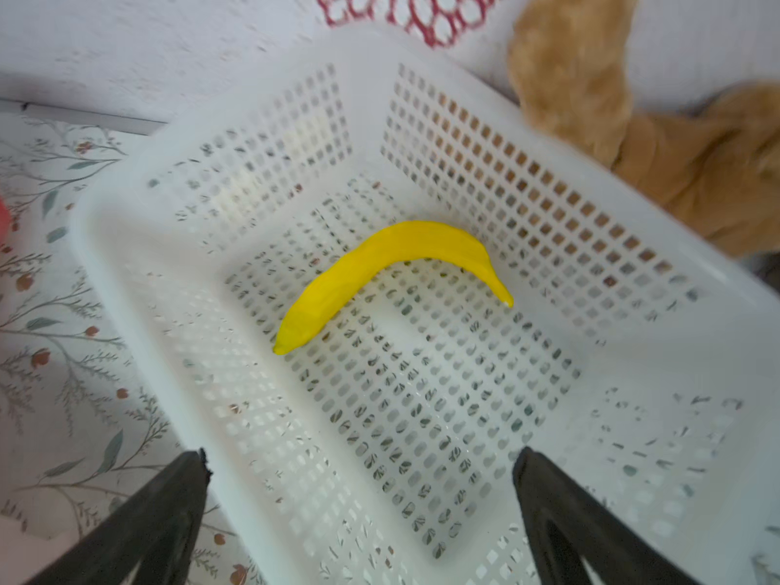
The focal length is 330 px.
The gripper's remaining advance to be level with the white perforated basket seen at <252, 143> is 210 millimetres.
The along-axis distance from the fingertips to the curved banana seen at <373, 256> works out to 198 millimetres.
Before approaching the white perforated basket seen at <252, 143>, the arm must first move 88 millimetres to the left and 67 millimetres up.
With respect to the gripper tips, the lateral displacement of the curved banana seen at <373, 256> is 6 millimetres to the right.
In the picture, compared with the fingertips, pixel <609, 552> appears lower.
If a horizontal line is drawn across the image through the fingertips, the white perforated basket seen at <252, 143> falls above it.
